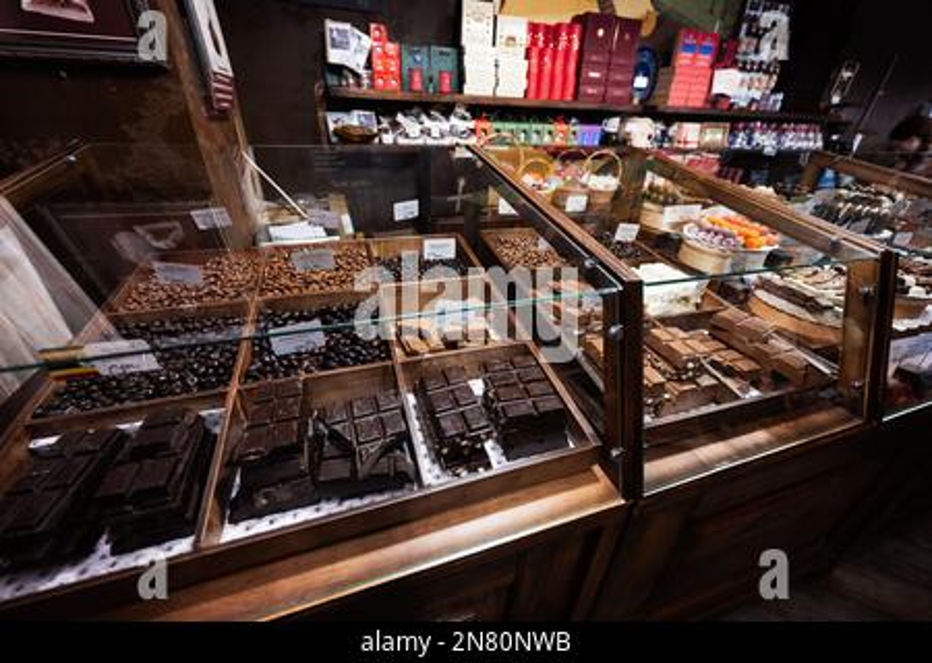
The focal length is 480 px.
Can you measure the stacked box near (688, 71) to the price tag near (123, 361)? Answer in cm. I get 228.7 centimeters.
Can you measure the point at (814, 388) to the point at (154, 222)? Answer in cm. I get 152.7 centimeters.
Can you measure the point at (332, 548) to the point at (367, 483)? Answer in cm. I get 10.1 centimeters.
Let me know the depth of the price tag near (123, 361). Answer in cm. Roughly 70.6 centimeters.
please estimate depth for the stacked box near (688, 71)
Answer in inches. Roughly 80.4 inches.
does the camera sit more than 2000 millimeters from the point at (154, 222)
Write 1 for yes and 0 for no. 0
